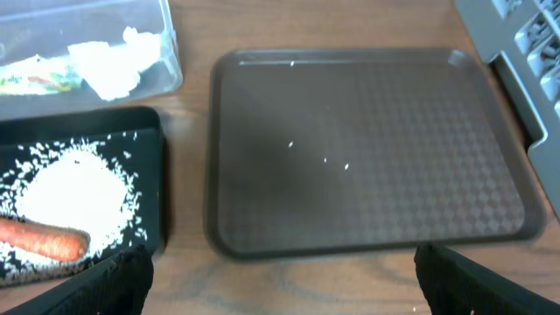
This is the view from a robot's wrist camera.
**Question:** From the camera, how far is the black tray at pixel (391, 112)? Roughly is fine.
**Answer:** 40 centimeters

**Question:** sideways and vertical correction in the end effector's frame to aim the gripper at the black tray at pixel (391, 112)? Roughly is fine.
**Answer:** right 15 centimeters / down 5 centimeters

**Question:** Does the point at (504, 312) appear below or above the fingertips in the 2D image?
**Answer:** below

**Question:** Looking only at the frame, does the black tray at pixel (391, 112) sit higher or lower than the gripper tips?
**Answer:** higher

